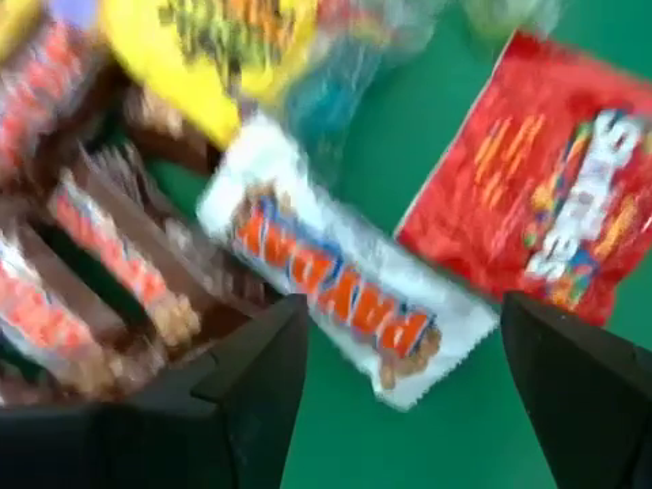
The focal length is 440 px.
the white bar seen at (333, 277) left/right of gripper:
left
the red packet seen at (565, 177) position wrt fingertips:
58 mm to the right, 25 mm up and 48 mm forward
gripper advance to level with the white bar seen at (333, 277):
31 mm
